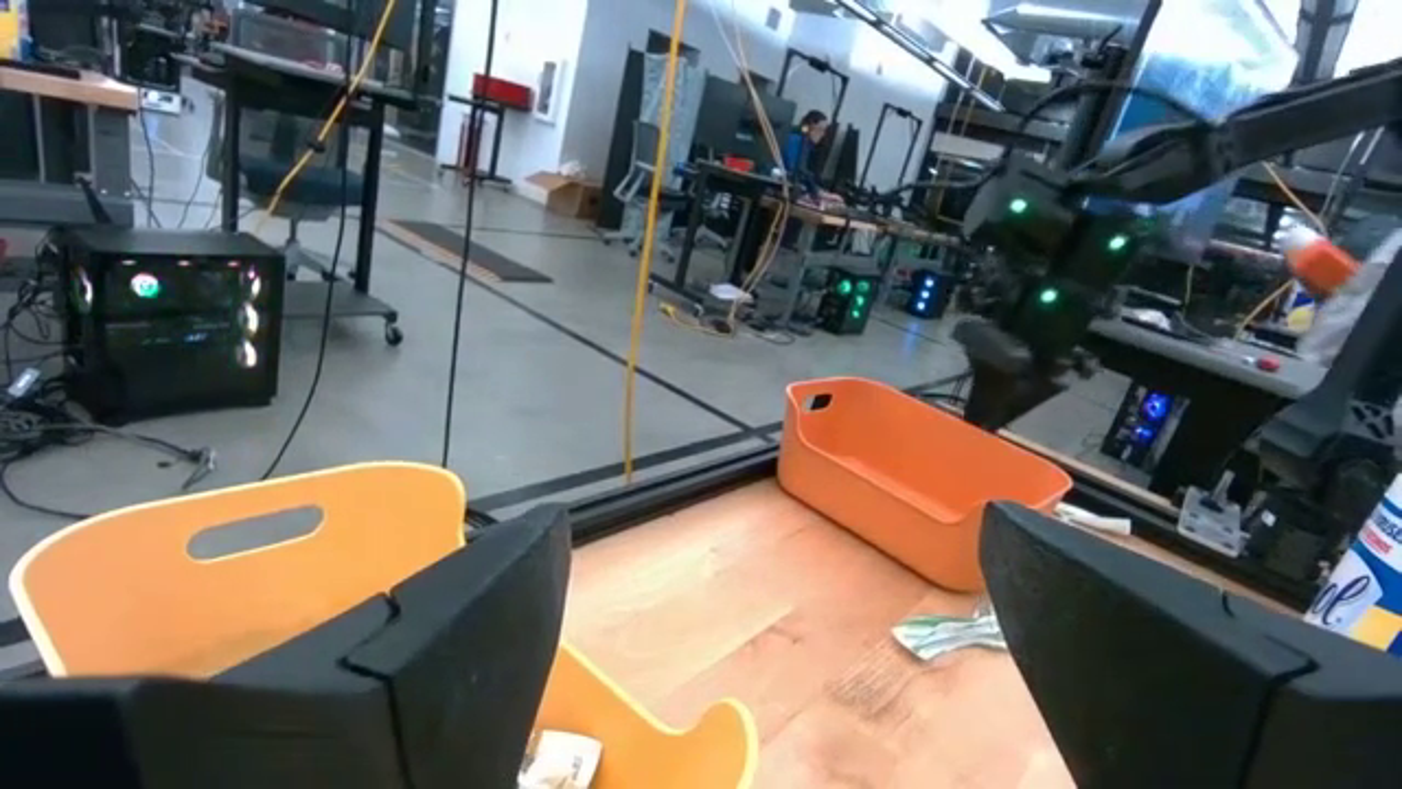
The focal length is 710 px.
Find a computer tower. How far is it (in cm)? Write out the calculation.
Location: (167, 292)
Edges: (166, 231), (166, 413)
Size in pixels = 413 - 231 = 182 px
Physical size: about 47.0 cm
Depth = focal length * physical size / size in pixels = 710 * 47.0 / 182 = 183.4 cm
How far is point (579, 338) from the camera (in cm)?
323.5
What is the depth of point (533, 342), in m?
3.07
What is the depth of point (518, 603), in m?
0.08
